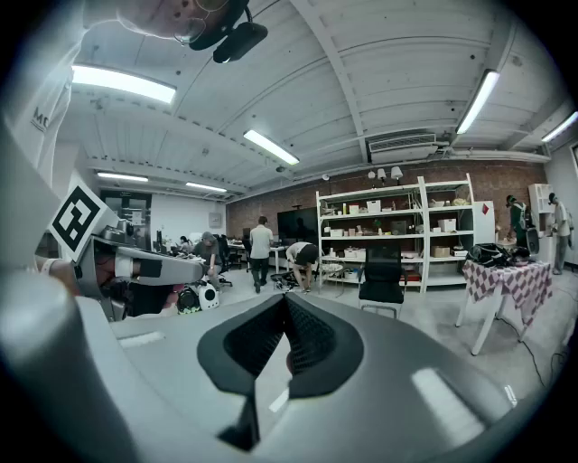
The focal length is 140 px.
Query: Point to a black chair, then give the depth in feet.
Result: x=382, y=270, 4.8 feet
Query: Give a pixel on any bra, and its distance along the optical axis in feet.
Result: I don't see any bra in this image.
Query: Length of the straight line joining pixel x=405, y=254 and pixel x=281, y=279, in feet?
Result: 7.7 feet
